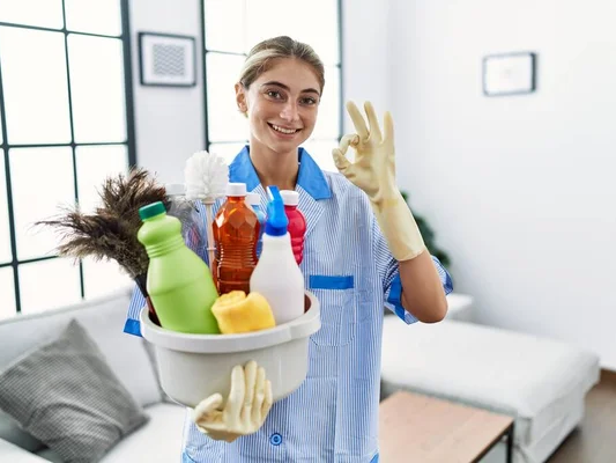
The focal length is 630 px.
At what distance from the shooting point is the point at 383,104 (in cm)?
401

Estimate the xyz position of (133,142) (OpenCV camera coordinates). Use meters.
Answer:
(-0.71, -0.36, 2.56)

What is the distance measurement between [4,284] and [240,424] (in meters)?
1.94

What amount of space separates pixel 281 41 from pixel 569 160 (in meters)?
2.83

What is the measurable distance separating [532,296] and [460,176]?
0.82m

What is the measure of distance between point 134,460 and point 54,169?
116 centimetres

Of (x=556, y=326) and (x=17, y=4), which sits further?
(x=556, y=326)

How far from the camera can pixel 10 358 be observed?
6.11 ft

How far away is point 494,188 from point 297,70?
296 cm

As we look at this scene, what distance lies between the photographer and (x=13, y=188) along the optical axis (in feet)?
7.45

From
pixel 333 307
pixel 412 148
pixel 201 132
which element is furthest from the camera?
pixel 412 148

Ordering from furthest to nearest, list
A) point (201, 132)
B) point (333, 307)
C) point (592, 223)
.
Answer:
point (592, 223) → point (201, 132) → point (333, 307)

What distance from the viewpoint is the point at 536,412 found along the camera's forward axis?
226 cm

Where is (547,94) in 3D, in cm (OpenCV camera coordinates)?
(130, -74, 342)

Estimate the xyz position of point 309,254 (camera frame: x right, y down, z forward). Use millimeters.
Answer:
(2, 34, 939)

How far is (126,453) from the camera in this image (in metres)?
1.86

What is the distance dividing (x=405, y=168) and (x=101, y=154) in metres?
2.11

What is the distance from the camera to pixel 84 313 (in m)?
2.14

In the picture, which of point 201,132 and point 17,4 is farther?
point 201,132

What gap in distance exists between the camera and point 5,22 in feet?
7.22

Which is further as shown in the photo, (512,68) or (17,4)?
(512,68)

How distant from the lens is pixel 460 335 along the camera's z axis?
2.96 metres

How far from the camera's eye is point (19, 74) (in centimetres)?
225
